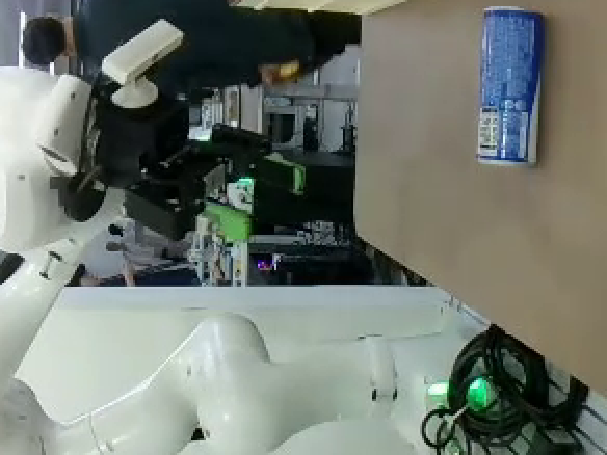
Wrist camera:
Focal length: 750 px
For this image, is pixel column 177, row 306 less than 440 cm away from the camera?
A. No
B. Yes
B
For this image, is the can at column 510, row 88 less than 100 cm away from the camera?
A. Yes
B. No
A
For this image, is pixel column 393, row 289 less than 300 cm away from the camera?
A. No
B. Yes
B
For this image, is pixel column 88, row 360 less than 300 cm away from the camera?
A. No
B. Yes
B
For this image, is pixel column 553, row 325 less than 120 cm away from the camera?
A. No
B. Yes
B
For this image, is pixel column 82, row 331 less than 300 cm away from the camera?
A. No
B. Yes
B
